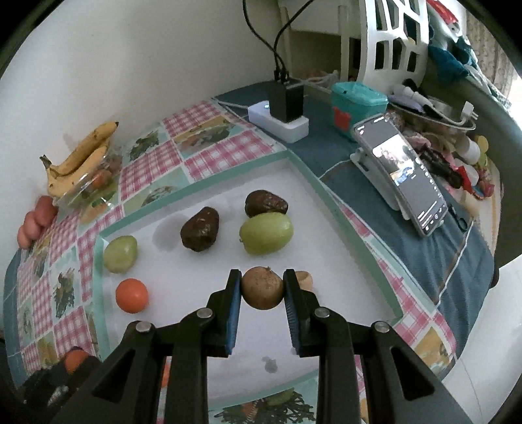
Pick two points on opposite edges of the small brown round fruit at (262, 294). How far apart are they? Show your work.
Physical size ~ 2.6 cm
Opposite edges: (262, 266), (262, 310)
Size in pixels = 310 - 266 = 44 px
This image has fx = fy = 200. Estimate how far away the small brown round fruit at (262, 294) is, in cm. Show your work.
Depth = focal length * physical size / size in pixels = 200 * 2.6 / 44 = 11.8 cm
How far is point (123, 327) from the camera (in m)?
0.173
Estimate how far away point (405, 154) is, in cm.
19.8
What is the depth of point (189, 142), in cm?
32.9
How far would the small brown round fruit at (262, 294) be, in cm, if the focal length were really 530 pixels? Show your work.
Depth = focal length * physical size / size in pixels = 530 * 2.6 / 44 = 31.3 cm
